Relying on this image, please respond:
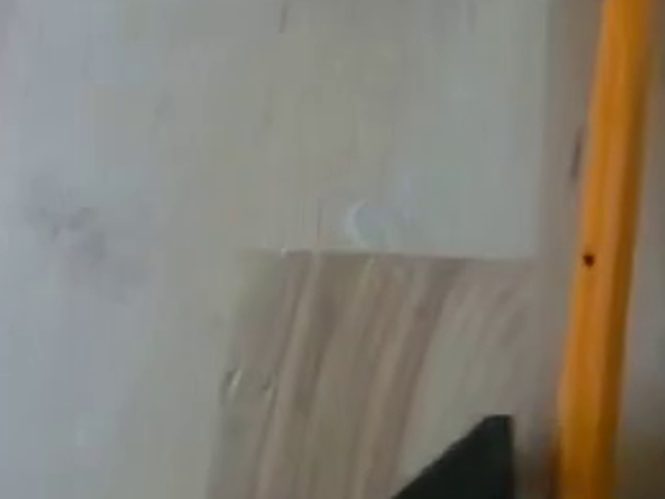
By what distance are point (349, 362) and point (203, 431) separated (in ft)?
0.062

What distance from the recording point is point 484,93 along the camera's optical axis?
3.82 inches

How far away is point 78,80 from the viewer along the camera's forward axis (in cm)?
11.8

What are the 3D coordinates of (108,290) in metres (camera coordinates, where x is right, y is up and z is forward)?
(-0.026, -0.005, 0.110)

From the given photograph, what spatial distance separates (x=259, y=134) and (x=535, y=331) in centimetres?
4.3

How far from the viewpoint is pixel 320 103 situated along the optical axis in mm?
108

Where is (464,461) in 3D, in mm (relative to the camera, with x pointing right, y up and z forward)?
(14, -23, 87)

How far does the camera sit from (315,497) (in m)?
0.098

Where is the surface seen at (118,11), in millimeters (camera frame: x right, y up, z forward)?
(-26, 30, 117)

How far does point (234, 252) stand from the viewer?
0.352 ft

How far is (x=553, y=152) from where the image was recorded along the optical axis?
0.093m

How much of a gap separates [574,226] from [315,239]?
0.104 feet

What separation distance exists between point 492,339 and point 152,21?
6.0cm

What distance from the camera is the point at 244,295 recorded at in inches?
4.16

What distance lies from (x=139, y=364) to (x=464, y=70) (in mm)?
52

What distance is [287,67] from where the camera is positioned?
11.0 centimetres

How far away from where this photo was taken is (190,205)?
11.0 centimetres

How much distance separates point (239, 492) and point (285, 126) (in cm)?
4.5
